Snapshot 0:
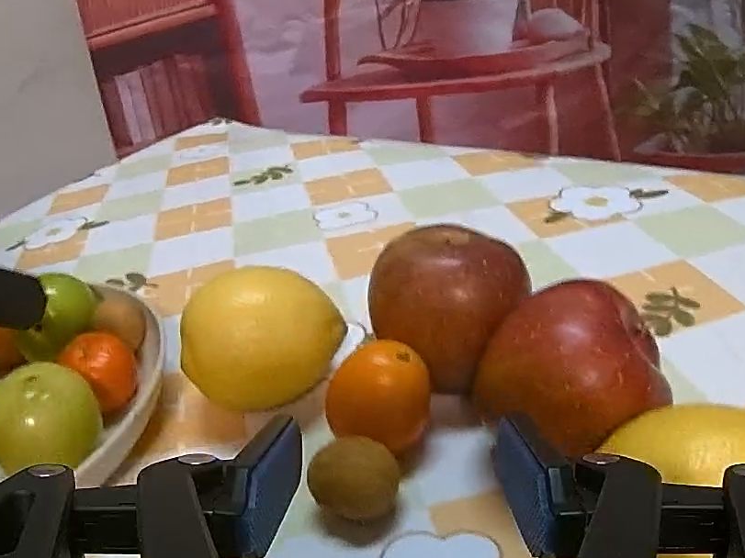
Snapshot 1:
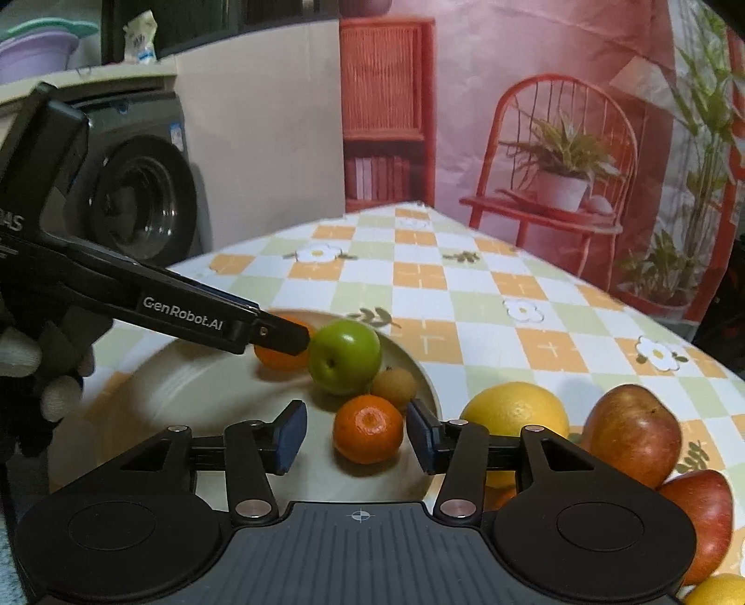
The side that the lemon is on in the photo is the right.
